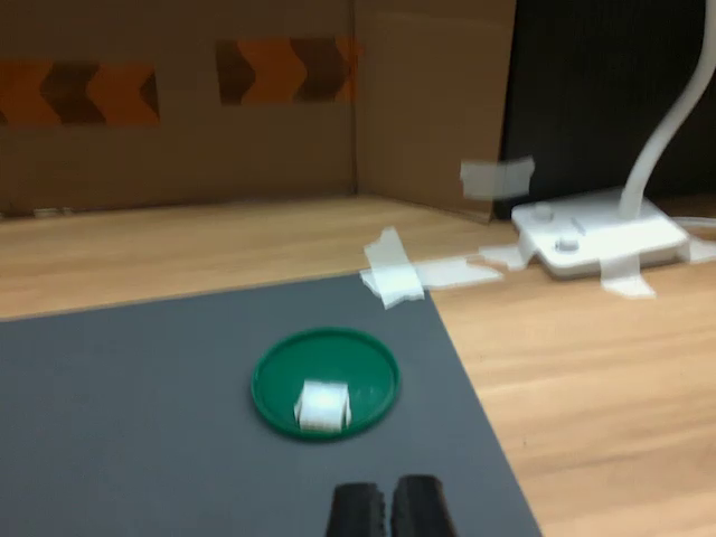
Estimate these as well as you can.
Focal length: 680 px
How far away from the viewer does the surface at (601, 290) sit?
About 0.482 m

Using depth, how far is the lid at (337, 355) from the terminal at (322, 404)?
About 0.049 m

Who's closer to the camera, the surface at (344, 40) or the lid at (337, 355)?
The lid at (337, 355)

From where this photo was taken, how far away is the surface at (515, 92)?
About 0.492 m

Let me know the depth of the terminal at (322, 404).
About 0.382 m

How much distance separates the camera from the surface at (346, 366)?
About 0.417 m

Could you check which is nearer to the camera, the surface at (192, 233) or the surface at (486, 344)?
The surface at (486, 344)

